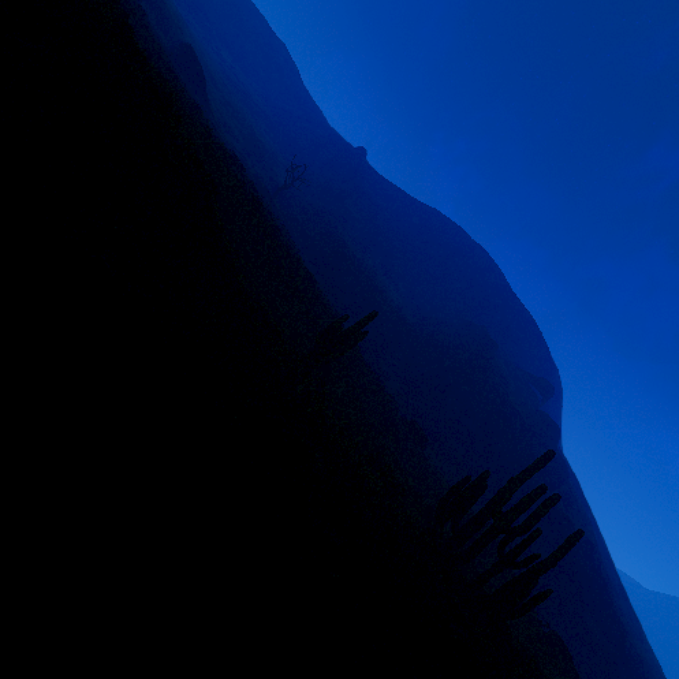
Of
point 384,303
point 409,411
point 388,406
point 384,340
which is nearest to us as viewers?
point 388,406

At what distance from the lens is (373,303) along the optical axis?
55.6m

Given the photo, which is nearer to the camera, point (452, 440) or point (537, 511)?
point (537, 511)

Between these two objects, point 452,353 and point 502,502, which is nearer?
point 502,502

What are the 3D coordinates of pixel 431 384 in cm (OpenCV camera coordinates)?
(1054, 517, 5103)

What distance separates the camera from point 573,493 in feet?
186

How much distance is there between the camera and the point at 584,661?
36421 mm

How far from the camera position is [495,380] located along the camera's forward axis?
2339 inches

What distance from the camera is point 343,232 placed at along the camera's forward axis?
64610 millimetres

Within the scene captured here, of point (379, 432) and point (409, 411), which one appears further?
point (409, 411)

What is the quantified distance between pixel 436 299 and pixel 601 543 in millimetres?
43018

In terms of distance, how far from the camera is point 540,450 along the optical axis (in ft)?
182

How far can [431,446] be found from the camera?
1625 inches

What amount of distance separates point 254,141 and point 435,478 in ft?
180

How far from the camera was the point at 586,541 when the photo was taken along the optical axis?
4713 cm

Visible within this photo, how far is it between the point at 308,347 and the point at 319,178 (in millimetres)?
57847

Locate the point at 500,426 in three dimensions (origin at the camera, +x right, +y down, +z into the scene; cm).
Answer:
(1884, 1019, 5211)

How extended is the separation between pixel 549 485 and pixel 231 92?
245 ft

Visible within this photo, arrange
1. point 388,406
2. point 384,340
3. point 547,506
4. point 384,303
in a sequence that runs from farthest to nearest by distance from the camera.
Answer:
1. point 384,303
2. point 384,340
3. point 388,406
4. point 547,506

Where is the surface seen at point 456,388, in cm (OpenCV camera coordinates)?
(1393, 580, 5263)

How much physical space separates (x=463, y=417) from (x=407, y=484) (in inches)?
1113

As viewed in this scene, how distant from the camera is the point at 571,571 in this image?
41158mm

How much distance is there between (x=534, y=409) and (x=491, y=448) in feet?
67.7
